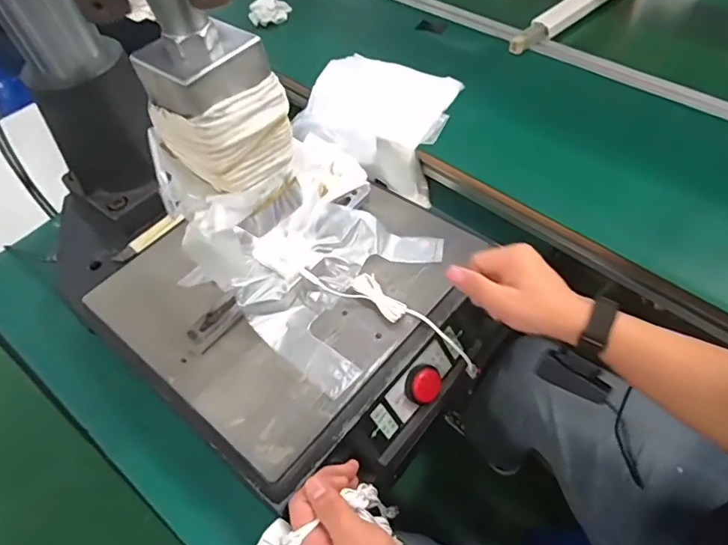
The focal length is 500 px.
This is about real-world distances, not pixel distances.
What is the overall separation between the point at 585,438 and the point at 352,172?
1.485ft

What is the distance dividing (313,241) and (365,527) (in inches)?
12.43

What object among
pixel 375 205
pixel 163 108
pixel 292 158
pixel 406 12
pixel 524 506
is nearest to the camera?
pixel 163 108

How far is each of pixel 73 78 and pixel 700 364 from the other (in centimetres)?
71.7

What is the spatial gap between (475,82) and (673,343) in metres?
0.51

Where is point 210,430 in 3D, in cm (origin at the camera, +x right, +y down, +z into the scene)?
(-15.1, 15.7, 49.7)

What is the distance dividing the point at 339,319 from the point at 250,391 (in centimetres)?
12.1

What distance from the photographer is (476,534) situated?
1.06 metres

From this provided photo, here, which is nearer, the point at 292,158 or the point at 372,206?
the point at 292,158

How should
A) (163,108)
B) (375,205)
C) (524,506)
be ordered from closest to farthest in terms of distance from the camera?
1. (163,108)
2. (375,205)
3. (524,506)

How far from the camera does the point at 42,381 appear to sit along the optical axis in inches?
25.56

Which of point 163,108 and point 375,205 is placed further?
point 375,205

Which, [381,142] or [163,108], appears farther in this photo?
[381,142]

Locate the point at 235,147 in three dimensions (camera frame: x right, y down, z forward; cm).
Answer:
(-10.2, -10.0, 41.3)

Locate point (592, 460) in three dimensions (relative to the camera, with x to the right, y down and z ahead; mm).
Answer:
(285, 235, 604)

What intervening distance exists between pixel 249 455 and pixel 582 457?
41.4cm

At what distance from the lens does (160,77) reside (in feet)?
1.25

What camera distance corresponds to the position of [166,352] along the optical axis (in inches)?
21.89

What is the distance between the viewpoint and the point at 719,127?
2.201 ft

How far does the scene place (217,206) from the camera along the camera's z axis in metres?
0.42

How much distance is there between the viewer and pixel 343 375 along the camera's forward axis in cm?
51.0

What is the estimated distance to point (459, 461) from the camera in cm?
116.0

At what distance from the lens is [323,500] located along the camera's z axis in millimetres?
413
